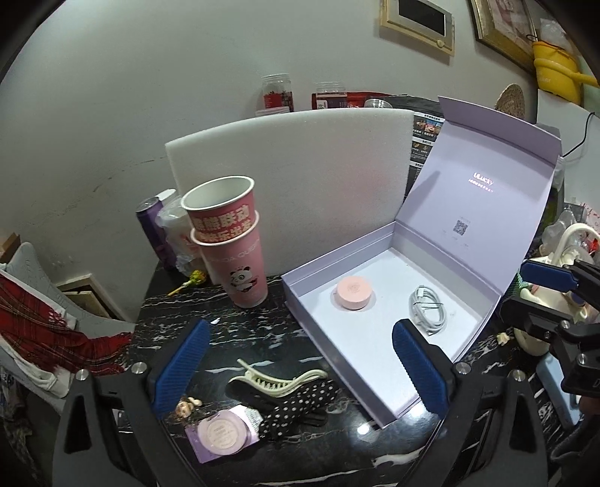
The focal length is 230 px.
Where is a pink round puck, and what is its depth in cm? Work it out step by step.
Position in the image: (353, 291)
Edge pixels: (336, 288), (370, 297)
Apparent span = √((370 − 336)² + (297 − 288)²) = 35 px
Real span ≈ 4.9 cm
Distance = focal length × real span / apparent span = 230 × 4.9 / 35 = 32.2 cm
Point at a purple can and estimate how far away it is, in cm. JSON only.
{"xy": [146, 212], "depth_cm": 33.3}
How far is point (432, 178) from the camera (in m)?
0.321
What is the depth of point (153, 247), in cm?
38.2
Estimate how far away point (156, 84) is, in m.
0.328
